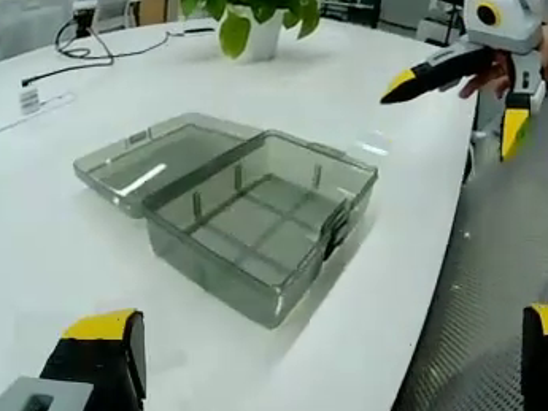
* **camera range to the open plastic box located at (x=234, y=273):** 7.4 inches
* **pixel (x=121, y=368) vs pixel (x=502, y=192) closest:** pixel (x=121, y=368)
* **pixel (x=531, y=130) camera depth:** 10.9 inches
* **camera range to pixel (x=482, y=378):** 5.8 inches
